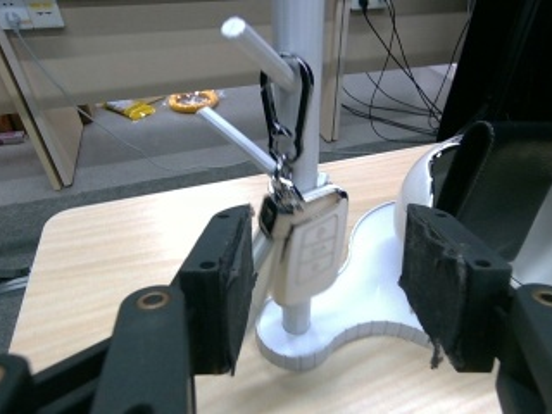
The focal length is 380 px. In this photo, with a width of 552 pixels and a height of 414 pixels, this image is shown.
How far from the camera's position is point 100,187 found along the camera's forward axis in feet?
5.394

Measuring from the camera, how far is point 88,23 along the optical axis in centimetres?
130.7

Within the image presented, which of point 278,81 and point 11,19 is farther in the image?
point 11,19

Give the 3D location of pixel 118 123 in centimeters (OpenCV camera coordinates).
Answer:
(-87.8, -46.8, 214.7)

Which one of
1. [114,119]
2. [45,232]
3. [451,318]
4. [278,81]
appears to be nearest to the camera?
[451,318]

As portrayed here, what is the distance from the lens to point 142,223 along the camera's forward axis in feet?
1.254

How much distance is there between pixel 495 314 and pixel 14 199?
1.872 meters

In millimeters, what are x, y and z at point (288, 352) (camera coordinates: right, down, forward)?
(9, 97, 249)

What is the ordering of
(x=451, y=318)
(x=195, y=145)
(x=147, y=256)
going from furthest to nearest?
1. (x=195, y=145)
2. (x=147, y=256)
3. (x=451, y=318)

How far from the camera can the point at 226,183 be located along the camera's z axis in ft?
1.434

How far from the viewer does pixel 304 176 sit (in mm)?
170

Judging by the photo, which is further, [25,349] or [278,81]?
[25,349]

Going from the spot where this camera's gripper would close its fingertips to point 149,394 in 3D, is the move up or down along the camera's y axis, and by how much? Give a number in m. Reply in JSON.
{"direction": "down", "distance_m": 0.016}

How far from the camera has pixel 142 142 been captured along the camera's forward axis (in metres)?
1.964

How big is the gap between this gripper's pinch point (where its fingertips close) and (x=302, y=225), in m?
0.061

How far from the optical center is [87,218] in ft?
1.284

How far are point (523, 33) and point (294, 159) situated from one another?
55.19 inches

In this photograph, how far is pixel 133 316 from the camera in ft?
0.208

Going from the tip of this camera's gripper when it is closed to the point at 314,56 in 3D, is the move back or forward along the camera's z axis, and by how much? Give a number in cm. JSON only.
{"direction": "forward", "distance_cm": 3.2}

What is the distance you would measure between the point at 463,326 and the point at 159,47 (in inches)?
60.80

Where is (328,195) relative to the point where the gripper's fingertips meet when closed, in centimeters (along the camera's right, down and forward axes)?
(0.8, -1.3, 6.2)

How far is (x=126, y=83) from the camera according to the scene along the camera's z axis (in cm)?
146.2

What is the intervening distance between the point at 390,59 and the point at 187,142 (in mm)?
1085

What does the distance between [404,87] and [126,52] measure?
1.676 m

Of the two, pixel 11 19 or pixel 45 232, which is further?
pixel 11 19

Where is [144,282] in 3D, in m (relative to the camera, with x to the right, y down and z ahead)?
(-0.110, 0.063, 0.320)

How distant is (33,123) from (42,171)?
1.187 ft
